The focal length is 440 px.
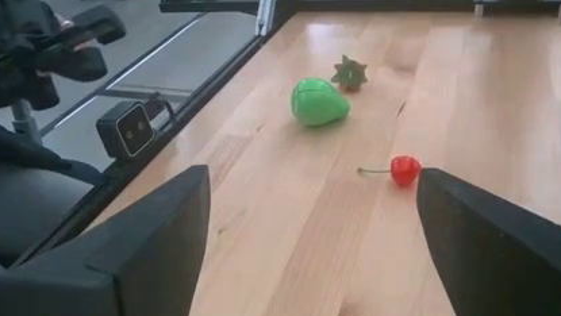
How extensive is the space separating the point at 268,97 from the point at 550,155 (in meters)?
0.300

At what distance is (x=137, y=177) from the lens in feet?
1.448

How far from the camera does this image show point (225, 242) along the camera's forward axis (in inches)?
13.96

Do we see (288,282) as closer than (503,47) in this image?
Yes

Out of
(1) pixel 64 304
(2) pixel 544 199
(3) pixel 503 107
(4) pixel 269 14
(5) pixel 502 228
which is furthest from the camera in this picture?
(4) pixel 269 14

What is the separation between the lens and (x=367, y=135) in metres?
0.441

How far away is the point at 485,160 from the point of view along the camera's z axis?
0.387m

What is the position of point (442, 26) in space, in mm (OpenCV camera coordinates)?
(237, -193, 627)

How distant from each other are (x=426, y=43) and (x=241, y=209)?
37.1 cm

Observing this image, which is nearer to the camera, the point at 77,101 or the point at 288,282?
the point at 288,282

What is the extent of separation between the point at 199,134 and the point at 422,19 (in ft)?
1.302

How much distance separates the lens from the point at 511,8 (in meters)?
0.624

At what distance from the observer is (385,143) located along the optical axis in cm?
42.6

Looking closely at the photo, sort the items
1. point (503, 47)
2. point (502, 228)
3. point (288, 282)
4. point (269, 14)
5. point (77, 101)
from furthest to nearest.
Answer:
1. point (77, 101)
2. point (269, 14)
3. point (503, 47)
4. point (288, 282)
5. point (502, 228)

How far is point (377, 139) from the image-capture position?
432mm

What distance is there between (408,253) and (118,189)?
0.274 metres

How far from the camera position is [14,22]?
1.254 ft

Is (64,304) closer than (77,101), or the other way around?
(64,304)

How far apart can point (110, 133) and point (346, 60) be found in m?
0.270

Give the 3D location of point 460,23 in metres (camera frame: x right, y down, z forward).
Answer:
(0.263, -0.197, 0.627)

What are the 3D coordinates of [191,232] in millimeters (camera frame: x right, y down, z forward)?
(-17, 14, 86)

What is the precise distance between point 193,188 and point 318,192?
0.301 m

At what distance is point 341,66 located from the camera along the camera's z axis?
508 millimetres
